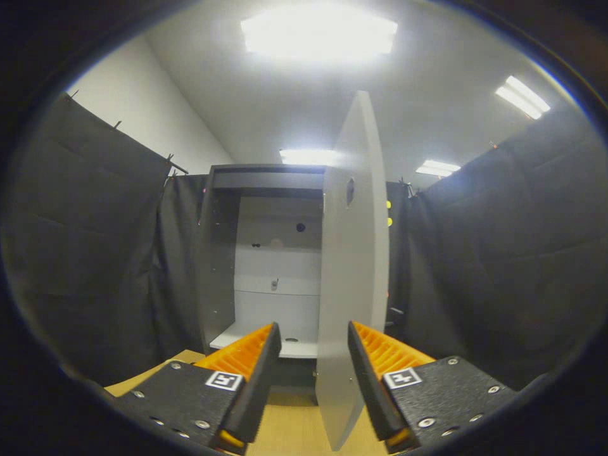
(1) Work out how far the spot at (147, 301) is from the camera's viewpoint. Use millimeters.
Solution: 835 mm
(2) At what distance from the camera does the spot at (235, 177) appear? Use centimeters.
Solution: 58.2 cm
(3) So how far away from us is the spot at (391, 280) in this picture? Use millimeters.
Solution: 1244 mm
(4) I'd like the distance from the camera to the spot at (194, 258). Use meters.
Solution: 1.042 m
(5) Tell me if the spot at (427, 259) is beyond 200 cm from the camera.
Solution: nope
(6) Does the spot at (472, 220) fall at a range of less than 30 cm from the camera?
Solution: nope
